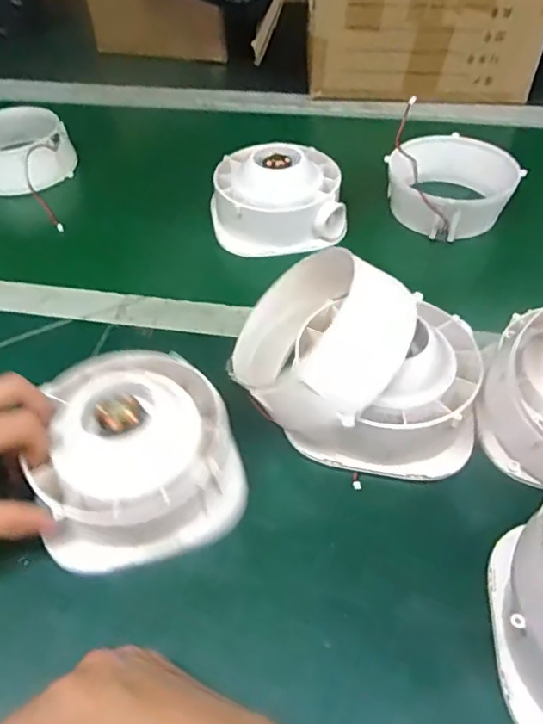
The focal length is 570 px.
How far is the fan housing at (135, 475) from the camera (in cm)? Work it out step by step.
Edges: (26, 481), (230, 422)
Real size ~ 13.9 cm
Size in pixels = sqrt((230 - 26)**2 + (481 - 422)**2) = 212 px
Depth = focal length * real size / size in pixels = 570 * 13.9 / 212 = 37.4 cm
